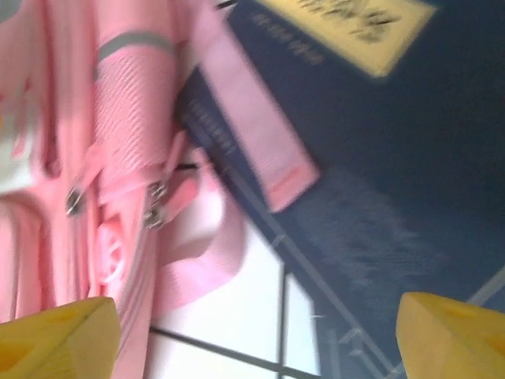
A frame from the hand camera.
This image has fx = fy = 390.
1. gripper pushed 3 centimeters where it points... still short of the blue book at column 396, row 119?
Yes.
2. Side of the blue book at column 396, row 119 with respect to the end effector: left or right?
right
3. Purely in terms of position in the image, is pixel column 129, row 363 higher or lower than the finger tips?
Lower.
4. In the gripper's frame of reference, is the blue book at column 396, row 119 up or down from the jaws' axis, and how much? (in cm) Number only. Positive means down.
-2.5
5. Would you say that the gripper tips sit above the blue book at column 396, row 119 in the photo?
No.
